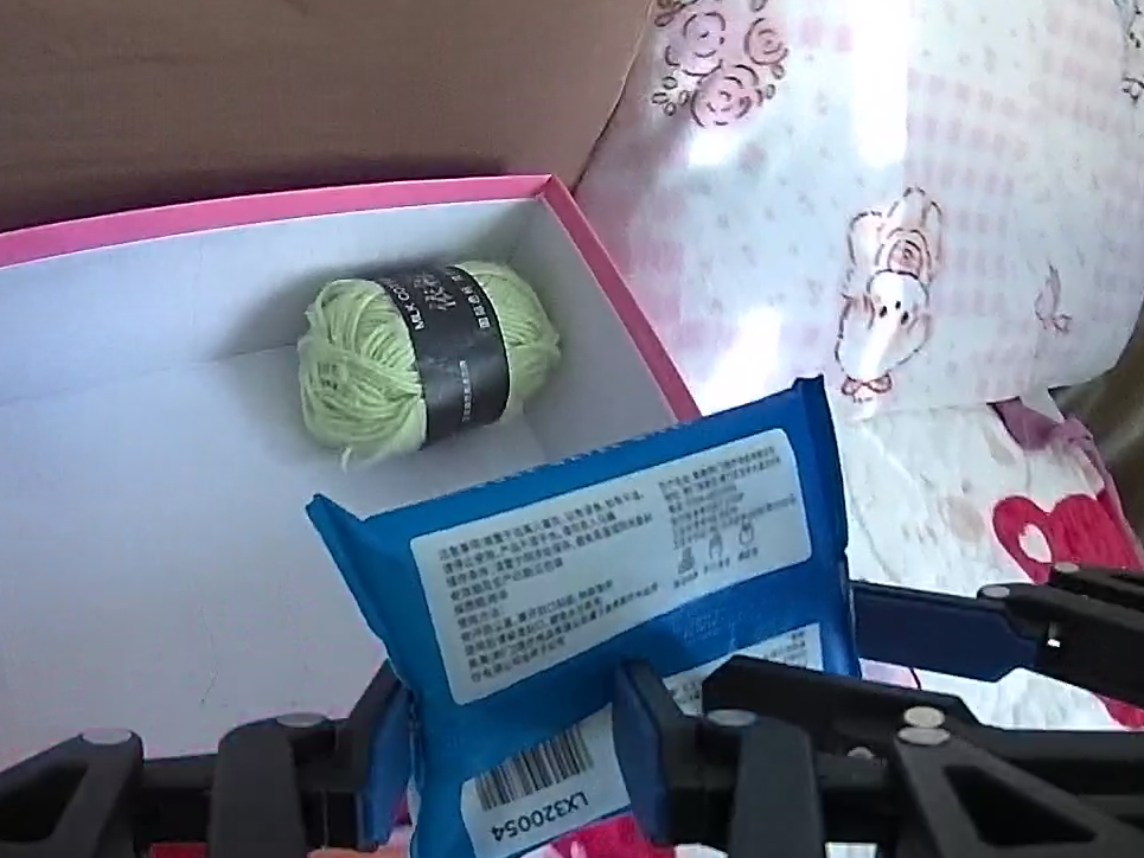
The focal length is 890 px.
<question>Once the photo is flipped top to bottom, which side of the frame holds the pink box seen at <219, 241>, left or right?
A) right
B) left</question>
<answer>B) left</answer>
<question>Relative to the pink box seen at <219, 241>, is steering to the left a move toward or away from it?
A) toward
B) away from</question>
<answer>A) toward</answer>
